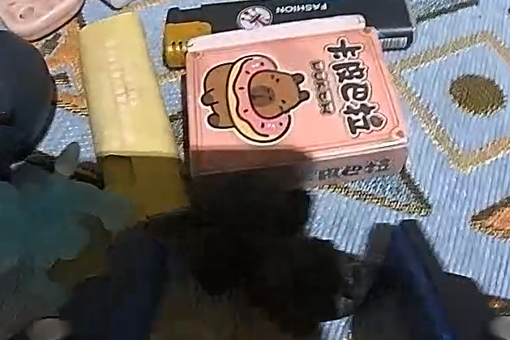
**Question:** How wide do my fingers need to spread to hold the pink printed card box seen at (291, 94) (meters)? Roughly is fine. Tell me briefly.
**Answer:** The estimated width of the pink printed card box seen at (291, 94) is 0.06 m.

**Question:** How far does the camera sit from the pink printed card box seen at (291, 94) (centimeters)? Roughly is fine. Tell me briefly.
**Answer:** From the lens, the pink printed card box seen at (291, 94) is about 13 cm away.

